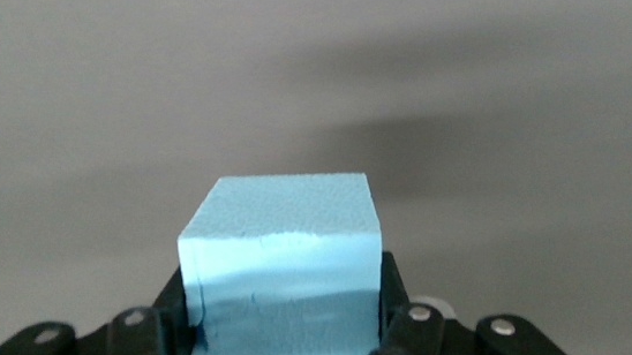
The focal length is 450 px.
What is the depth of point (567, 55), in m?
0.330
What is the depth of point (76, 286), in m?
0.384
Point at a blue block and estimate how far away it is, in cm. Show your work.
Pixel: (280, 251)
Endpoints: (185, 284), (378, 284)
Apparent size = 378 − 185 = 193 px
Actual size ≈ 5.4 cm
Distance from the camera = focal length × actual size / apparent size = 450 × 5.4 / 193 = 12.6 cm
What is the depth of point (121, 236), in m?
0.369
